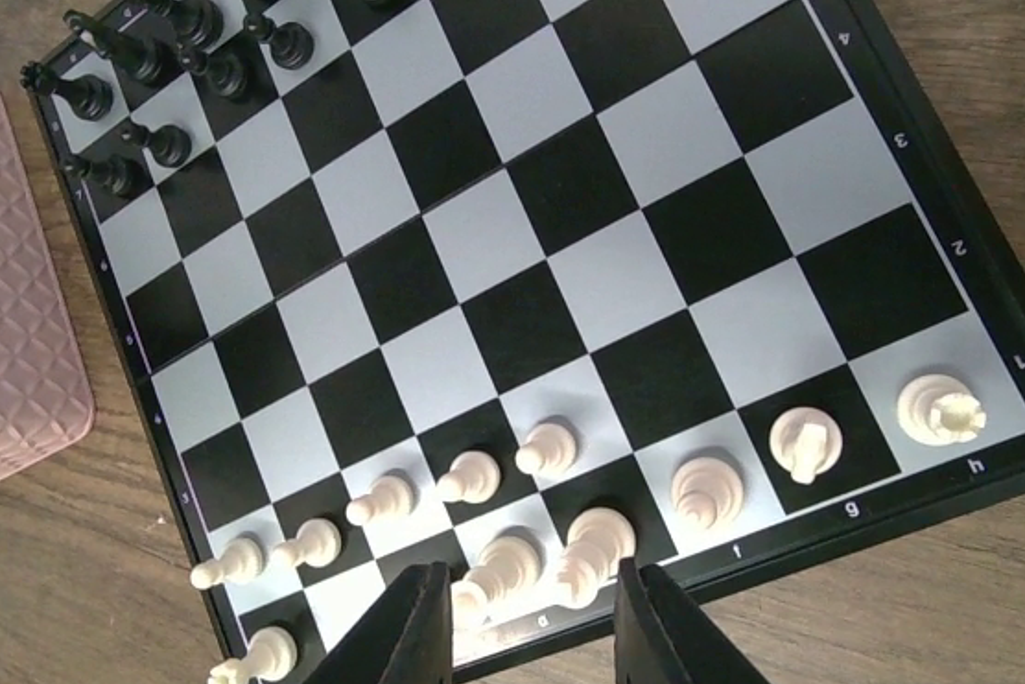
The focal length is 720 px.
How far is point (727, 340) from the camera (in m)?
0.201
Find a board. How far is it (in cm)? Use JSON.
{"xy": [631, 185], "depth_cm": 21.0}
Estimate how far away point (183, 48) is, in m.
0.240
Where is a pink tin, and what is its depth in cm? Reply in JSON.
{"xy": [26, 393], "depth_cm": 27.8}
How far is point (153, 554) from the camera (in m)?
0.292
